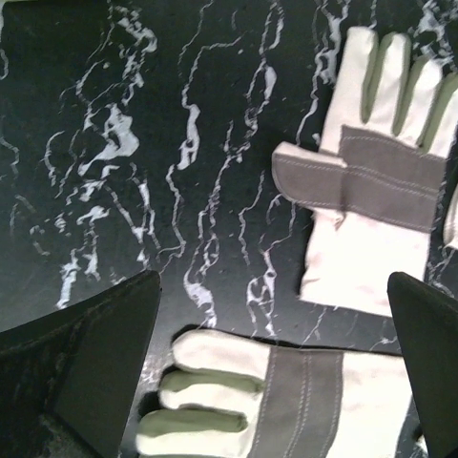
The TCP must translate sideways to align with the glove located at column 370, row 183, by 3.4 inches right.
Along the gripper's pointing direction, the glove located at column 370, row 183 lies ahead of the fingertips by 6.7 inches.
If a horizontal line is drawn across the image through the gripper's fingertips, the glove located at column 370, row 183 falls above it.
